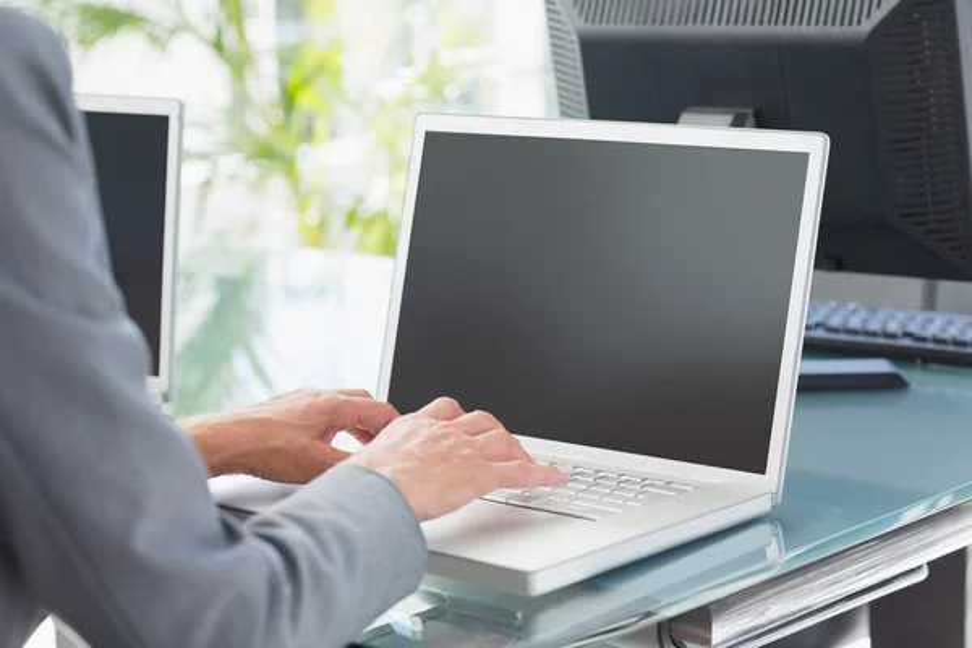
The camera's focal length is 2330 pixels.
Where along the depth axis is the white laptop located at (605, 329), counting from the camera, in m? Roughly 1.70 m from the viewpoint.
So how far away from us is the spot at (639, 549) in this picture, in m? That's 1.51 m.
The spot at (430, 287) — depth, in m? 1.80 m, roughly.
